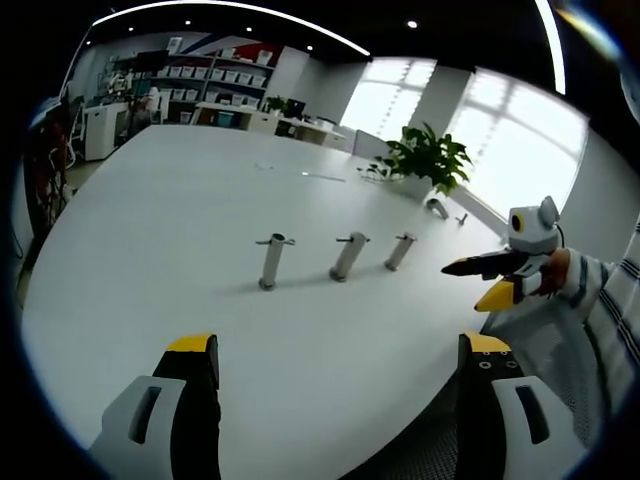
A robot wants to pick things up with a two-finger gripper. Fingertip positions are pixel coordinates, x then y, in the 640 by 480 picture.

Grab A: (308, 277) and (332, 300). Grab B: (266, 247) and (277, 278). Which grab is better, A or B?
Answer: B

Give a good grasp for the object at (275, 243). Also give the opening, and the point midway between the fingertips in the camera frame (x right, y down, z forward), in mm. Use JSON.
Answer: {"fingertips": [[265, 251], [278, 274]], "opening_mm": 33, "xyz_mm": [-62, 17, 202]}

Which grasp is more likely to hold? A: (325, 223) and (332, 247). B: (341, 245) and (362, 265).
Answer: B

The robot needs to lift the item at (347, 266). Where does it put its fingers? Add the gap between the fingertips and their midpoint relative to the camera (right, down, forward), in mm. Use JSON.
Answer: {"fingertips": [[326, 245], [368, 265]], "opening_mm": 56, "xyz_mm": [16, 13, 259]}

